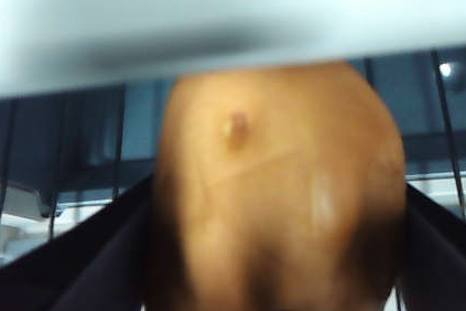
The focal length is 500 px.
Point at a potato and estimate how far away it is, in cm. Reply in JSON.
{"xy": [279, 179], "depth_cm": 9.5}
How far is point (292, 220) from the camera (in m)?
0.093
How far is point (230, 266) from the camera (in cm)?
9.4
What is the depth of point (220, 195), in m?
0.096
